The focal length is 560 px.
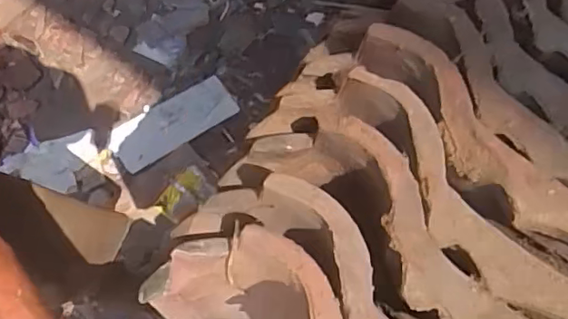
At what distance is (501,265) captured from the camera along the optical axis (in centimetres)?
25.1

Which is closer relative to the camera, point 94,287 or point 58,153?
point 94,287

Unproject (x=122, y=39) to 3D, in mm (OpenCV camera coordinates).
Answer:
(-409, -304, 1424)

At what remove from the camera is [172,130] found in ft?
4.361

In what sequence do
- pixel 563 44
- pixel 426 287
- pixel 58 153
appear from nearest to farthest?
pixel 426 287 → pixel 563 44 → pixel 58 153

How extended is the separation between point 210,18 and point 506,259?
1.294 metres

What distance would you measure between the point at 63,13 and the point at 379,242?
54.37 inches

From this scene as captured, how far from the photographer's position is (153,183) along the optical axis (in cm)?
128.1

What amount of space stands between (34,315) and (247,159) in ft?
0.732

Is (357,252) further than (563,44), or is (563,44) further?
(563,44)

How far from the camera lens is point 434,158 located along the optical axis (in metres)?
0.266

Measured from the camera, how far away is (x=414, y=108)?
27.8 cm

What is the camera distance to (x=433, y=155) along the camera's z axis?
0.875ft

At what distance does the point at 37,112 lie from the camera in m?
1.349

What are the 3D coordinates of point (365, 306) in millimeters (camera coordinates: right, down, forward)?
(34, 62, 239)

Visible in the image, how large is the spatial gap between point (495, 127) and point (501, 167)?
2.4 cm

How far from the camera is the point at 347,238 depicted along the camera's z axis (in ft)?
0.811

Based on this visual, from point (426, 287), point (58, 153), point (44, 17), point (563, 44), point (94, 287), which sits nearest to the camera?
point (426, 287)

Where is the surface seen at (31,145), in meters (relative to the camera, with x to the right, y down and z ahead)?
(-0.575, -0.032, 1.281)

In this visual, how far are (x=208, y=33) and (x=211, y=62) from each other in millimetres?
85

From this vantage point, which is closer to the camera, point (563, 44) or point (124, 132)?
point (563, 44)

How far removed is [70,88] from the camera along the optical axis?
137.2 centimetres
